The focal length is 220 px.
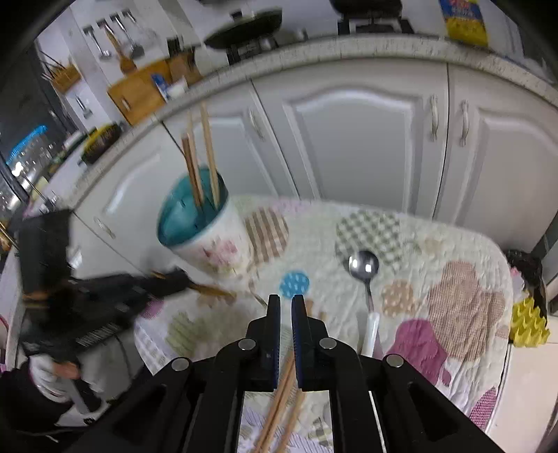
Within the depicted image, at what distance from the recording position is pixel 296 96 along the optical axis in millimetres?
410

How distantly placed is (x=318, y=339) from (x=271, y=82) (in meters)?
0.530

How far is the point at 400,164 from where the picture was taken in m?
0.442

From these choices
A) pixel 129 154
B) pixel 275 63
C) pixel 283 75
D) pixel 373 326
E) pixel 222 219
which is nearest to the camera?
pixel 373 326

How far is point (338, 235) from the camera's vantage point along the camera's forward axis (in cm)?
31.2

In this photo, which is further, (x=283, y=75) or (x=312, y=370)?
(x=283, y=75)

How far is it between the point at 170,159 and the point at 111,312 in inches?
31.26

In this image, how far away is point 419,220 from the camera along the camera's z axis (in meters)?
0.272

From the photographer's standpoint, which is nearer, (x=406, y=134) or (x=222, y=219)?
(x=222, y=219)

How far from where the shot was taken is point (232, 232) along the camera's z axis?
0.278 meters

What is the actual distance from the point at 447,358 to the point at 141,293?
30.9 centimetres

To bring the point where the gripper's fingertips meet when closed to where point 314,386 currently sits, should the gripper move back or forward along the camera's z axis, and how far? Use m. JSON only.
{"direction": "back", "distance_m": 0.062}

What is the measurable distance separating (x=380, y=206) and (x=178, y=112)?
0.734 meters

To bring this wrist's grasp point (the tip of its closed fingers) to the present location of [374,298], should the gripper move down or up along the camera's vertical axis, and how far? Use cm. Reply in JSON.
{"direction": "down", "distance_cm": 2.6}

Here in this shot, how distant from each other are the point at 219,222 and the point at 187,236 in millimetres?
80

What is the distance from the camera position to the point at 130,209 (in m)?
0.627

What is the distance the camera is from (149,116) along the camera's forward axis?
1.857ft

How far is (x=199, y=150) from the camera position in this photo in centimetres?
71.6

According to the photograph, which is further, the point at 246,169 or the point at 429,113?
the point at 246,169

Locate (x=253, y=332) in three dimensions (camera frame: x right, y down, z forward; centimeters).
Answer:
(-1.3, 3.9, 9.2)

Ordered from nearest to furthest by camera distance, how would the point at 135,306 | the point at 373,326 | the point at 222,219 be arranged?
the point at 135,306
the point at 373,326
the point at 222,219

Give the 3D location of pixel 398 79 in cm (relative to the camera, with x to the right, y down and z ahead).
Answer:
(22.7, -32.5, 27.4)

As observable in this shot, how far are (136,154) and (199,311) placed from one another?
645mm

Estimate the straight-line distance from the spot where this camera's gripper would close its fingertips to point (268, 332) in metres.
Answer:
0.038

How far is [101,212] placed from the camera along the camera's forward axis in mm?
527

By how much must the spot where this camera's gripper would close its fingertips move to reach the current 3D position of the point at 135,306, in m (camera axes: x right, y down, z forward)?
(-0.110, 0.007, 0.000)

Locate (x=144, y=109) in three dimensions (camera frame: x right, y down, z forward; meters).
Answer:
(-0.673, -0.682, 0.736)
